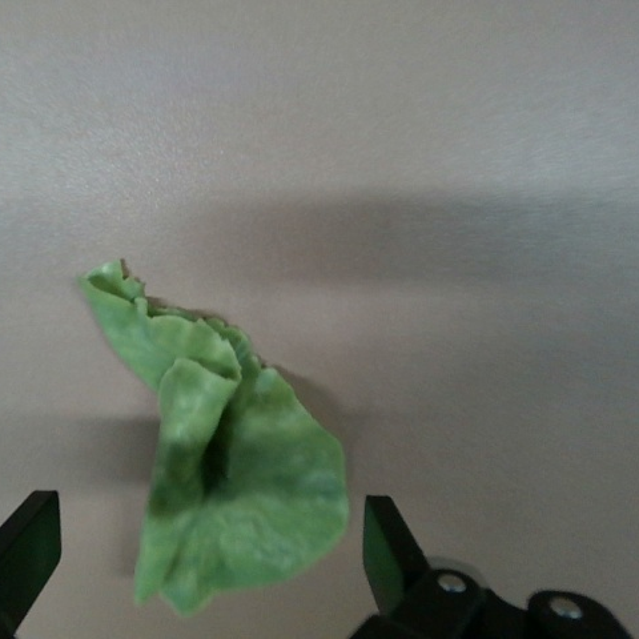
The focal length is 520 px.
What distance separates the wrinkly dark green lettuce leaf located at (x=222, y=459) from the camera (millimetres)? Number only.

191

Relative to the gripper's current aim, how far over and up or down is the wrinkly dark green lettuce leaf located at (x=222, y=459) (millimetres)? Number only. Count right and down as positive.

[2, -10]

